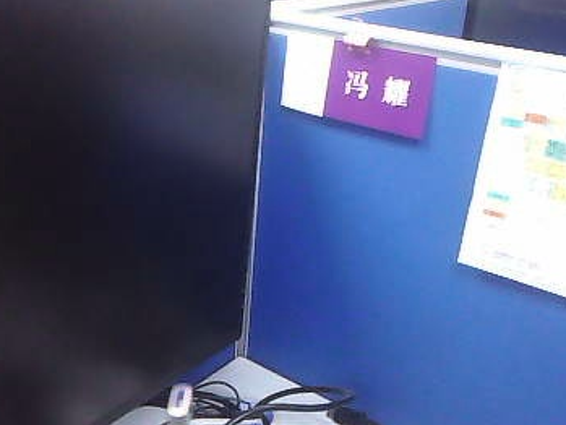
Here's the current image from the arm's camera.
**Question:** depth from camera for point (23, 302)
Use centimetres.
**Answer:** about 45.2 cm

**Question:** Which of point (399, 240) and point (244, 10) is at the greater distance from the camera?
**Answer:** point (399, 240)

**Question:** Report the depth value at point (216, 109). Use centimetres.
**Answer:** about 55.4 cm

**Question:** Of point (21, 391) and point (532, 328), which sits deeper in the scene?
**Answer:** point (532, 328)

**Question:** For the log: distance between point (244, 10) and point (467, 299)? Use centimetres.
**Answer:** about 39.7 cm

**Question:** How far back from the lens is point (467, 299)? Use centimetres.
**Answer:** about 77.2 cm

